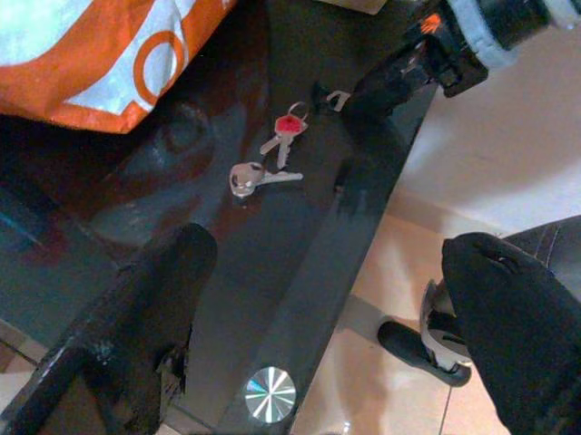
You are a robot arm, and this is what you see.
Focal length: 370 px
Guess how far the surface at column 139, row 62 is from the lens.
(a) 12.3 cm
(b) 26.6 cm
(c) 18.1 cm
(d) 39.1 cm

b

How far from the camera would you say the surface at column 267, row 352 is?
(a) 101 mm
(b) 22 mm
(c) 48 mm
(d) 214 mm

d

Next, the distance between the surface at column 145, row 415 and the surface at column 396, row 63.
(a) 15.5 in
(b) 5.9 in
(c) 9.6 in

c

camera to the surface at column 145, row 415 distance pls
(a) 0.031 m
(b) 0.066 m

b

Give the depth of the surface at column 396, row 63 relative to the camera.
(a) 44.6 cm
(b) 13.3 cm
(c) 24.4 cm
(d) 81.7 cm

c

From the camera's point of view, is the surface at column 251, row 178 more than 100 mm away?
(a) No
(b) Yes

b

